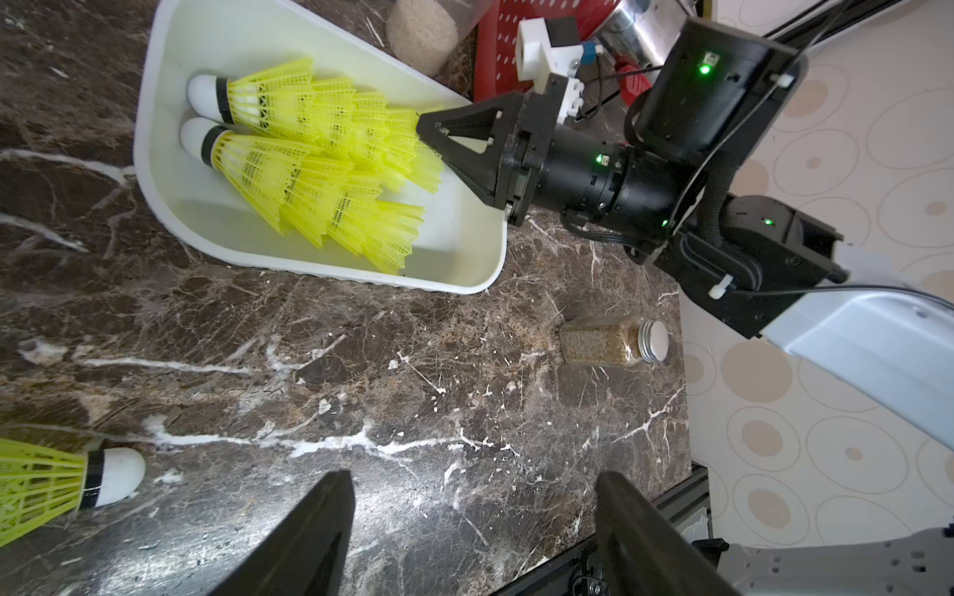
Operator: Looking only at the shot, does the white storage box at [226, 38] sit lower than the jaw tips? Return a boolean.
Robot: false
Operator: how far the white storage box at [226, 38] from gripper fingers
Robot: 0.286 m
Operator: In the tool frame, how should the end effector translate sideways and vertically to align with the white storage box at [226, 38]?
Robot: left by 0.158 m; up by 0.131 m
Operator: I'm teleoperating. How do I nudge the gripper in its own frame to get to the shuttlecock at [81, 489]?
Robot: left by 0.195 m; down by 0.067 m; forward by 0.046 m
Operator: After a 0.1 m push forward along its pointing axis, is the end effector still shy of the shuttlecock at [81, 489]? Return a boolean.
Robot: false
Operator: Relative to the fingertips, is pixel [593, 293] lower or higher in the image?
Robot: higher
